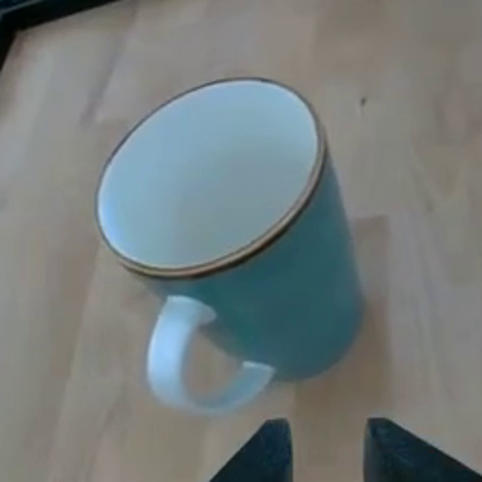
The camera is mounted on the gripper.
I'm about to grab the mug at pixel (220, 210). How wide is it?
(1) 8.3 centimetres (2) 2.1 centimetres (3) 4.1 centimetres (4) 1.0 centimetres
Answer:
1
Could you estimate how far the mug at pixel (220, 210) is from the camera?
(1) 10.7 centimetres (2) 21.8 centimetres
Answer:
2
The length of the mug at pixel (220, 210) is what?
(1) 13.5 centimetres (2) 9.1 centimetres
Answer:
1
